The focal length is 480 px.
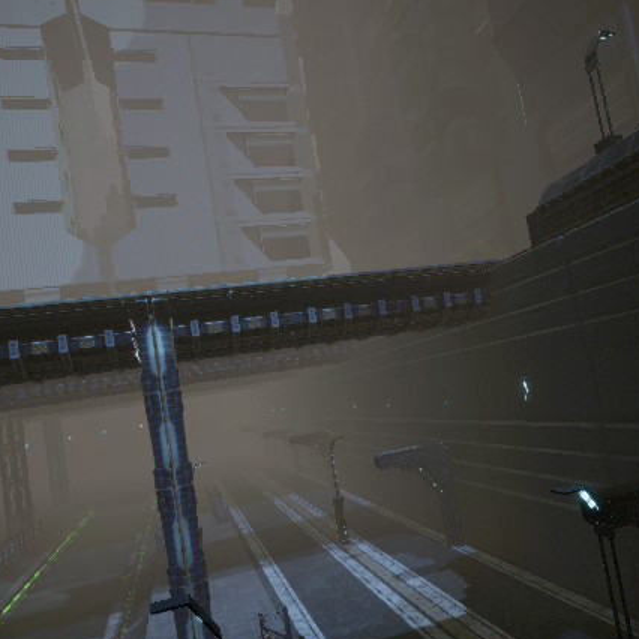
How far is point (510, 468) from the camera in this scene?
751 inches

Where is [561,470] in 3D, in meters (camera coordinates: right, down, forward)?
(8.23, 5.21, 16.38)

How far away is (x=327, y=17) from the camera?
221 ft

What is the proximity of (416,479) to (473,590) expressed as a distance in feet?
29.3

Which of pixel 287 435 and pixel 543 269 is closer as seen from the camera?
pixel 543 269

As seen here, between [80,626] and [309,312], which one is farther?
[80,626]

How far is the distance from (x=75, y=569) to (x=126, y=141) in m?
46.1

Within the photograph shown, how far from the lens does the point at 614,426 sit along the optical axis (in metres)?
14.4

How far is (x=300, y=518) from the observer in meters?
31.6

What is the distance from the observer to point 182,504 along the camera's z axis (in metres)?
14.3

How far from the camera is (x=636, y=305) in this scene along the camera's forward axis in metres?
13.6

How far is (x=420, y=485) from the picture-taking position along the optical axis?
25948 millimetres

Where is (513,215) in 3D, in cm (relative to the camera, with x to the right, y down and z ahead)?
(1509, -795, 3918)

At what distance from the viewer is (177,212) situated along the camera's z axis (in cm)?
5704

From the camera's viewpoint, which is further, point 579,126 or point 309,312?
point 579,126

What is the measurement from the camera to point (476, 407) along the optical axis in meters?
21.0

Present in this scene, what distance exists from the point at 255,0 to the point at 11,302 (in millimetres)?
49335

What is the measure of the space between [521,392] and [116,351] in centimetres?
1452

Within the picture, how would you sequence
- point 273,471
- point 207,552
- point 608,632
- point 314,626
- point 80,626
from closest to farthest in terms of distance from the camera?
point 608,632, point 314,626, point 80,626, point 207,552, point 273,471

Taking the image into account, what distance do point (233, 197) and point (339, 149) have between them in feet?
51.2

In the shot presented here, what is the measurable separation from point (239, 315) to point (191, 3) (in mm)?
61954

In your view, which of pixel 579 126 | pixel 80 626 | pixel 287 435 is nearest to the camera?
pixel 80 626

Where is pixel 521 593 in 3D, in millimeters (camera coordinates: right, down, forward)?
(7221, 9884, 16795)
